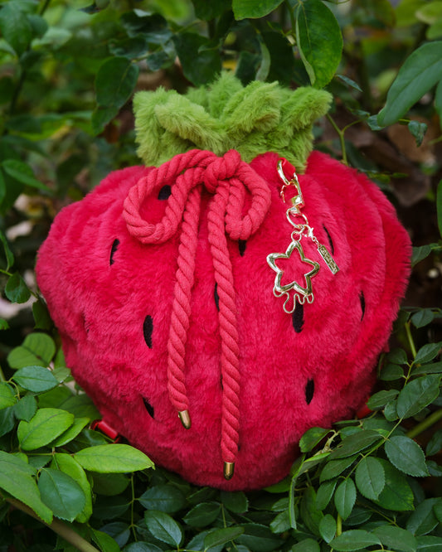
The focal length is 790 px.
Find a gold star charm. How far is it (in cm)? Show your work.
Pixel: (293, 284)
Opposite edges: (292, 239), (293, 310)
Apparent span = √((293 - 292)² + (310 - 239)²) = 71 px
True span ≈ 5.0 cm
Depth = focal length · true span / apparent span = 790 · 5.0 / 71 = 55.6 cm
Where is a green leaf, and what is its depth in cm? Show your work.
Pixel: (113, 458)
Opposite edges: (74, 457), (153, 462)
Apparent span = √((153 - 74)² + (462 - 457)²) = 79 px
True span ≈ 5.4 cm
Depth = focal length · true span / apparent span = 790 · 5.4 / 79 = 54.0 cm
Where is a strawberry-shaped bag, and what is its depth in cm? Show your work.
Pixel: (225, 283)
Opposite edges: (199, 482), (252, 84)
Apparent span = √((252 - 199)² + (482 - 84)²) = 402 px
True span ≈ 29.5 cm
Depth = focal length · true span / apparent span = 790 · 29.5 / 402 = 58.0 cm
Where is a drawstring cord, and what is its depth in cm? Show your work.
Pixel: (218, 224)
Opposite edges: (196, 149), (225, 477)
Apparent span = √((225 - 196)² + (477 - 149)²) = 329 px
True span ≈ 23.8 cm
Depth = focal length · true span / apparent span = 790 · 23.8 / 329 = 57.1 cm
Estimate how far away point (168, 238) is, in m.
0.575
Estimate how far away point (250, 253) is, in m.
0.573
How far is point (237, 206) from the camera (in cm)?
57.6
